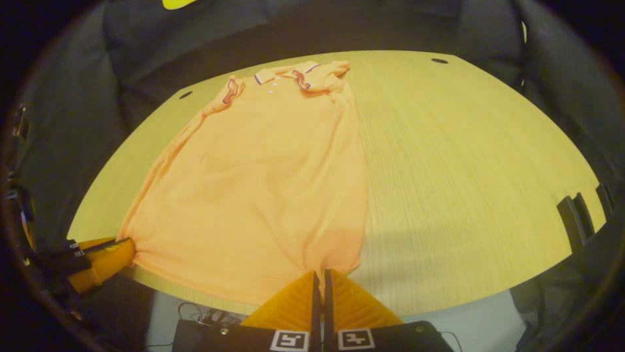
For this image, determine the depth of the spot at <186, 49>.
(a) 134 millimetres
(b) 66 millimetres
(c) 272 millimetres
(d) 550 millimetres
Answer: d
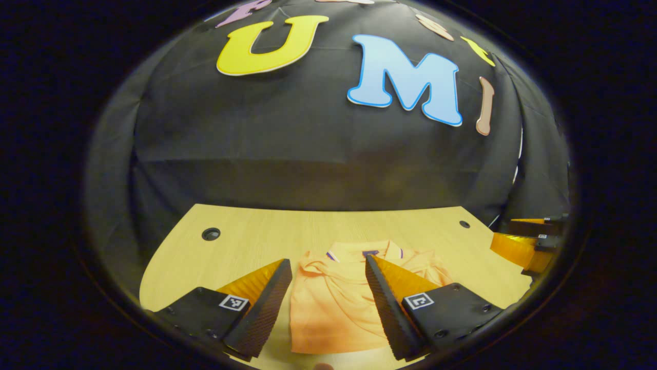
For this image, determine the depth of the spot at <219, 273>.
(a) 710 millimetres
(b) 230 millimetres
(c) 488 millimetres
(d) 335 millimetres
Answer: b
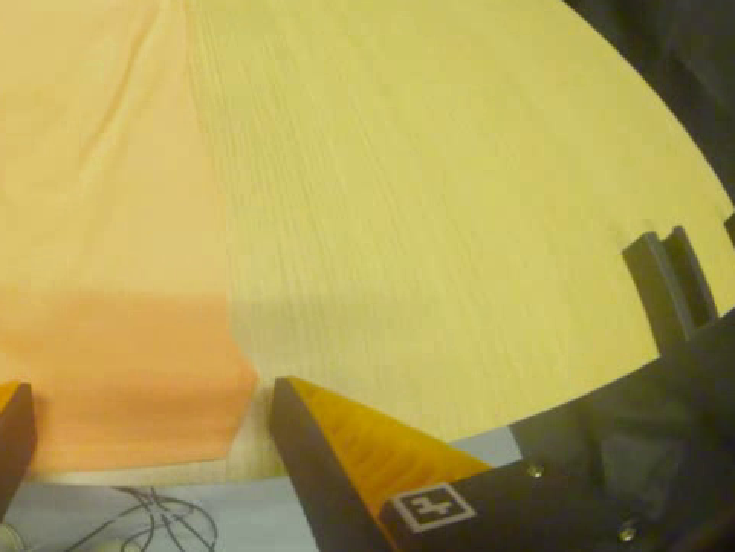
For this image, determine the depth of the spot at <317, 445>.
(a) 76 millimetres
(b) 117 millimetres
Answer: b
